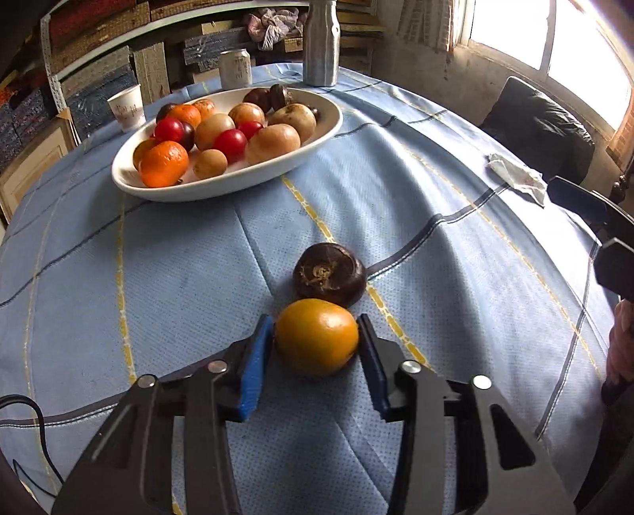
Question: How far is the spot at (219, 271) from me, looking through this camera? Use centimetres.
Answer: 14.8 centimetres

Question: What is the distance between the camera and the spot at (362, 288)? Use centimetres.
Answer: 12.7 centimetres

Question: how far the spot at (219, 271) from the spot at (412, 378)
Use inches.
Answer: 4.9 inches

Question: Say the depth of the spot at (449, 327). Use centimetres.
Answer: 12.4 centimetres

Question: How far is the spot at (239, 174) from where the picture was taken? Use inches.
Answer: 5.8 inches

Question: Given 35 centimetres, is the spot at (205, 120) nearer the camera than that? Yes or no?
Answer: Yes

